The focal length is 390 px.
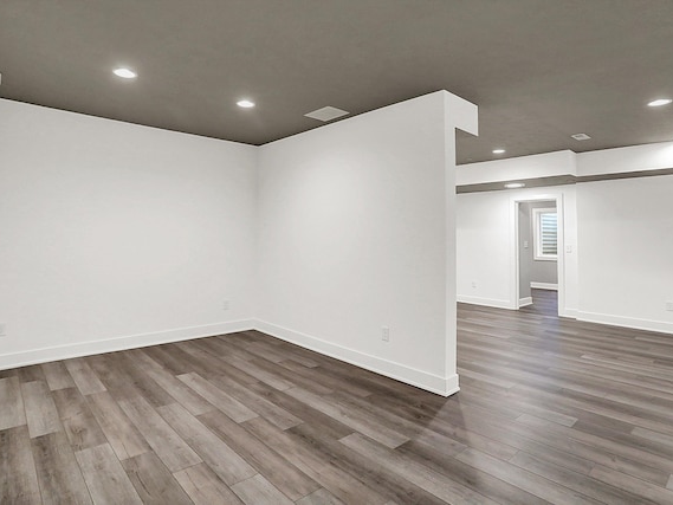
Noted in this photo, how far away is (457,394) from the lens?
3.29 m

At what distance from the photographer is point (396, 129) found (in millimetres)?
3630

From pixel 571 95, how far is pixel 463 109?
95cm

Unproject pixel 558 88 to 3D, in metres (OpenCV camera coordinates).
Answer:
(1.86, -1.38, 3.26)

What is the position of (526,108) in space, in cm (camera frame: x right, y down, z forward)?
(185, -140, 378)

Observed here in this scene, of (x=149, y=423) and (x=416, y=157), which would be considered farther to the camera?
(x=416, y=157)

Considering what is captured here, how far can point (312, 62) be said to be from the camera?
2835 millimetres

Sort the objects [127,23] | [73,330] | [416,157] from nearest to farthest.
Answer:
[127,23] < [416,157] < [73,330]

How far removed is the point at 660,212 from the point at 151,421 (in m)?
6.79

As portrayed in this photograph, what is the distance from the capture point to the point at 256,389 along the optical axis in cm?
338

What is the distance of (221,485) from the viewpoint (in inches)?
81.2

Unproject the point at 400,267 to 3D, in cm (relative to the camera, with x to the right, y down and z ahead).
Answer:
(60, 14, 364)

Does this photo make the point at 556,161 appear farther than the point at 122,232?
Yes

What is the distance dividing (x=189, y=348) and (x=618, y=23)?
188 inches

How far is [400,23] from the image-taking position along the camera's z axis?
2.30m

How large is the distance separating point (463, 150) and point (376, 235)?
259cm

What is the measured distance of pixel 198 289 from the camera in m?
5.11

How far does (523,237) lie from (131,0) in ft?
25.0

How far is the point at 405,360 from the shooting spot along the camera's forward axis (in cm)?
359

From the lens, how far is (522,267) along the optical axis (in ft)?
25.3

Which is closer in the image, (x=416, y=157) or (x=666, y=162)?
(x=416, y=157)

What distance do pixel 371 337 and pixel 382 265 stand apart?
2.44 ft

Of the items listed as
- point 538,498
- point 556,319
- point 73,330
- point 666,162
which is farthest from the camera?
point 556,319
